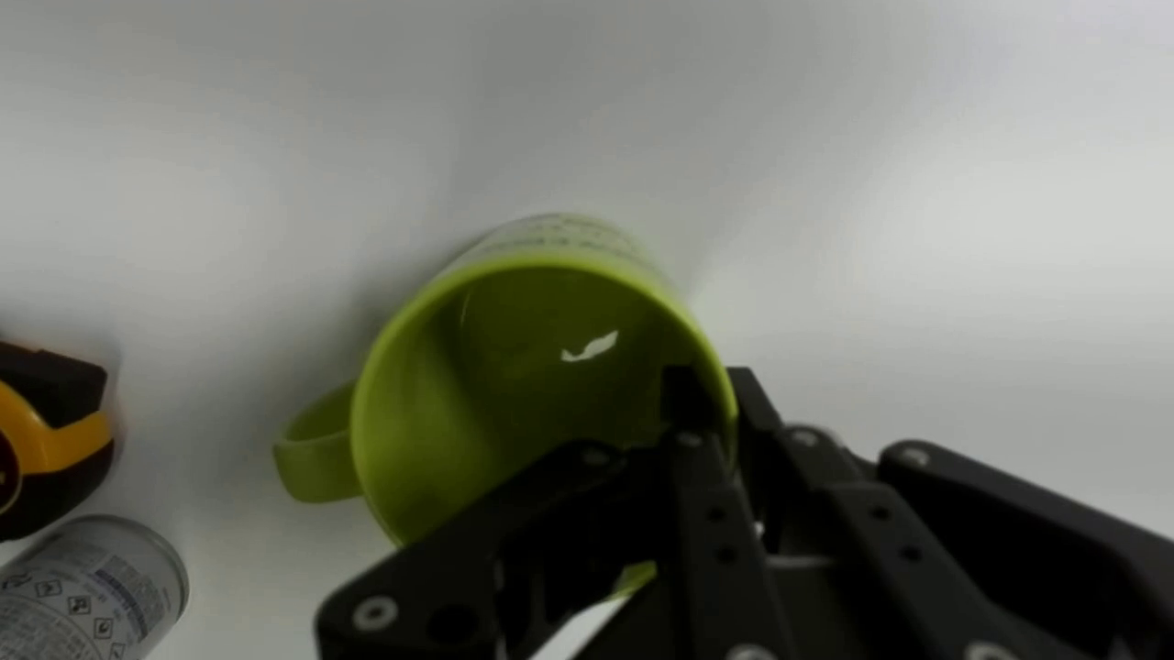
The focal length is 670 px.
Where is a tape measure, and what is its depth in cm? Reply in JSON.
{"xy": [55, 427], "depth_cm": 22.1}
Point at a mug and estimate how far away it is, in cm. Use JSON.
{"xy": [527, 346], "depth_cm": 23.9}
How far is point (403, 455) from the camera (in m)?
0.171
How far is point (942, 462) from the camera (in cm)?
11.8
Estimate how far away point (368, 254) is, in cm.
23.2
